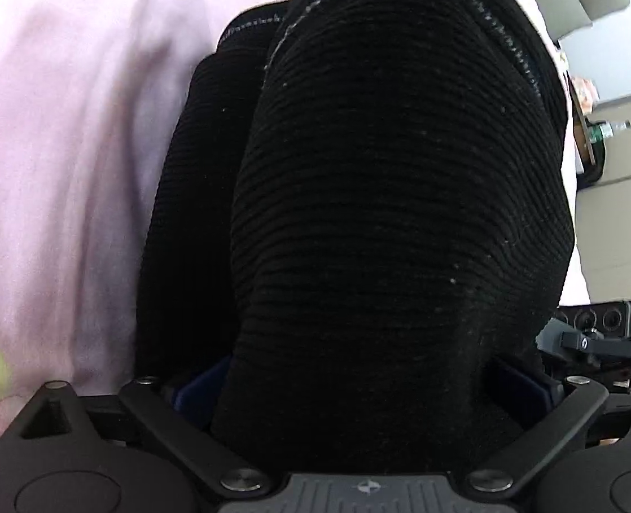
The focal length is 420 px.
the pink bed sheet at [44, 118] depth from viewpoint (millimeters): 100
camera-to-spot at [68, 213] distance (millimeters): 107
